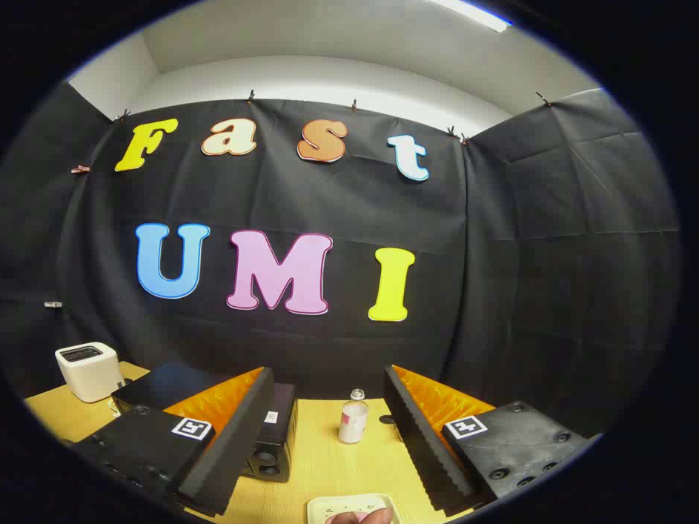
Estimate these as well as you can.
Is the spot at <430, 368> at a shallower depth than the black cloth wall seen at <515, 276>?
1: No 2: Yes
1

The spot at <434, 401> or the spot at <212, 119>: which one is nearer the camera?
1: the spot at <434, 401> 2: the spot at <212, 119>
1

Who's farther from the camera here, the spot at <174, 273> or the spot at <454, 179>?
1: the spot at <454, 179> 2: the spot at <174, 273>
1

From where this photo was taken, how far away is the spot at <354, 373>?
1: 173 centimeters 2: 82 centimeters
2

